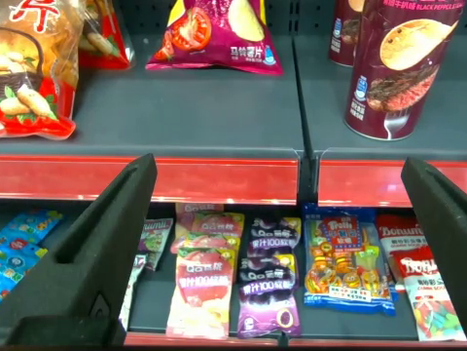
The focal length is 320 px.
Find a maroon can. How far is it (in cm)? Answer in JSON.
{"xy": [408, 25], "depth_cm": 22.4}
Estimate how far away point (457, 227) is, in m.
0.09
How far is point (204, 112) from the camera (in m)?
0.29
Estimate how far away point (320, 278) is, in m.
0.60
